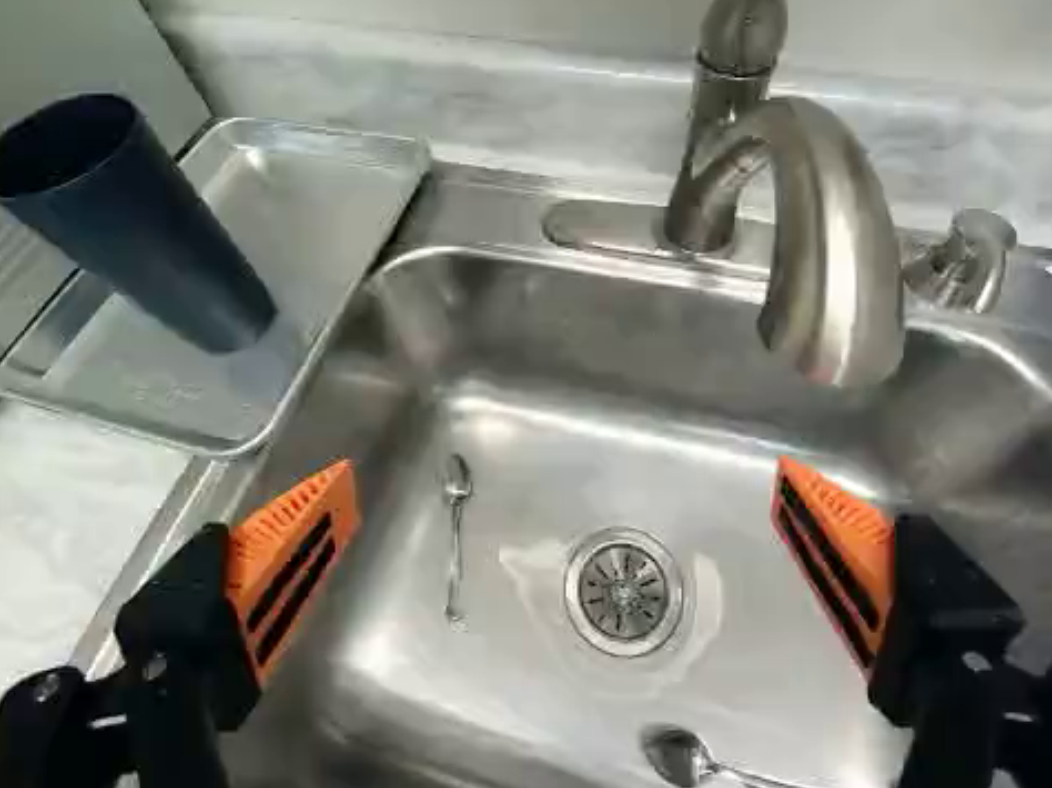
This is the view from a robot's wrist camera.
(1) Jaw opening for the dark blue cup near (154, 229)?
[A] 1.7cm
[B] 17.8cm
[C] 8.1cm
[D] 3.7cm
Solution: [C]
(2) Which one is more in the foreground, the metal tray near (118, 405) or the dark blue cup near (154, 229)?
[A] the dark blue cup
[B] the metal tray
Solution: [A]
